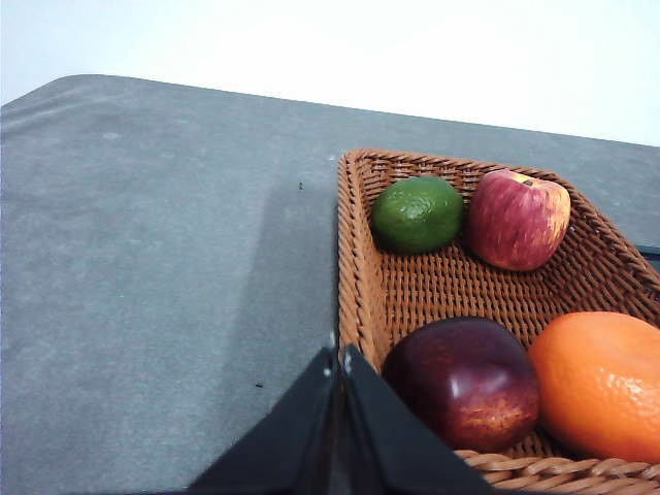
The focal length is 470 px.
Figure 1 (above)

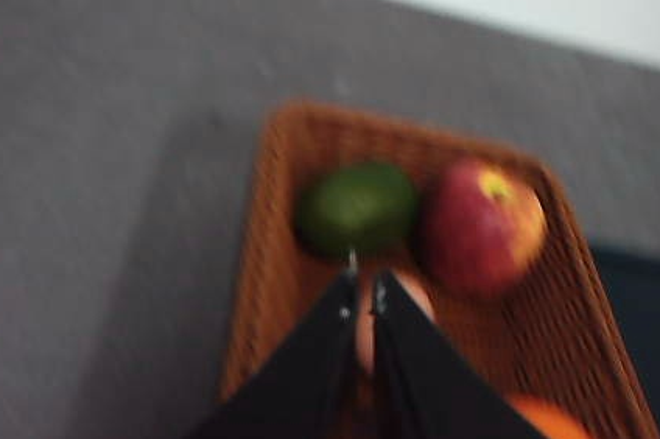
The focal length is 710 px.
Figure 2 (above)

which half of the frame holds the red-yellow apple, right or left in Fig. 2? right
